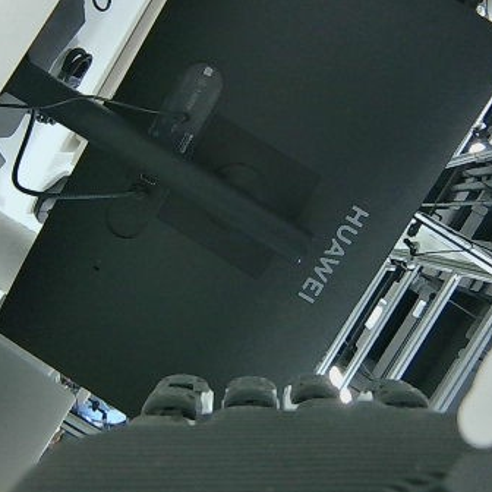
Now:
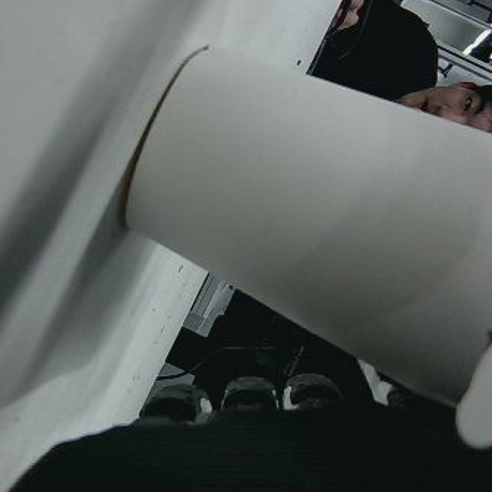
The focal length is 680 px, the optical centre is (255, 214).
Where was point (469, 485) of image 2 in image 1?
on the gripper
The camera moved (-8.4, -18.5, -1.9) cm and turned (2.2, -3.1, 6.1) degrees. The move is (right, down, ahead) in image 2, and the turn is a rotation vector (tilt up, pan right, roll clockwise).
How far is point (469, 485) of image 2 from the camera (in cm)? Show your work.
Match in image 1: it moves with the camera, so can't triangulate
Depth ≈ 8.5 cm
